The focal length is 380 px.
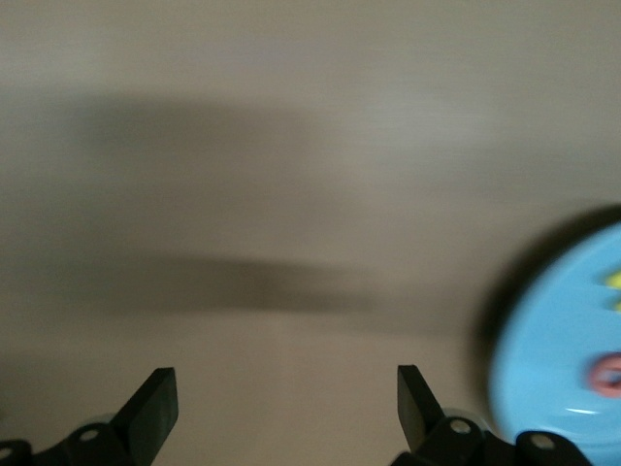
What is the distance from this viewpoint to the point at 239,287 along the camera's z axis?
0.233 meters

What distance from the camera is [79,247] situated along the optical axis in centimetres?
21.9

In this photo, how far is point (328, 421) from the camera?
0.264 m

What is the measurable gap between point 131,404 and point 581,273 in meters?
0.264

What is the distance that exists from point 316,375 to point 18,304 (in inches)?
7.50

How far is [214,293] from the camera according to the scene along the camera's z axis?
233mm

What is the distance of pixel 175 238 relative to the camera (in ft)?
0.728

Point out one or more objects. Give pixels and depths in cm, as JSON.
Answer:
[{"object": "blue plate", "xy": [558, 369], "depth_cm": 26.1}]

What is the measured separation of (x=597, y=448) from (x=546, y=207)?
18.9cm

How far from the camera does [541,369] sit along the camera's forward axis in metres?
0.260

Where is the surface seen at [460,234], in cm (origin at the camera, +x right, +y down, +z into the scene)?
(9.2, 0.0, 23.4)

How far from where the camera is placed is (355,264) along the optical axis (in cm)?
23.4

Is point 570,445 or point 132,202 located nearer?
point 570,445

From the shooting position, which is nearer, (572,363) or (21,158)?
(21,158)

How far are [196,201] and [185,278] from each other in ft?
0.158

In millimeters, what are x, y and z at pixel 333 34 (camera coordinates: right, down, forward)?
(11, -107, 199)

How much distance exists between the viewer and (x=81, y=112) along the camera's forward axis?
0.200 metres

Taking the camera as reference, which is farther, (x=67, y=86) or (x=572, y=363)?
(x=572, y=363)
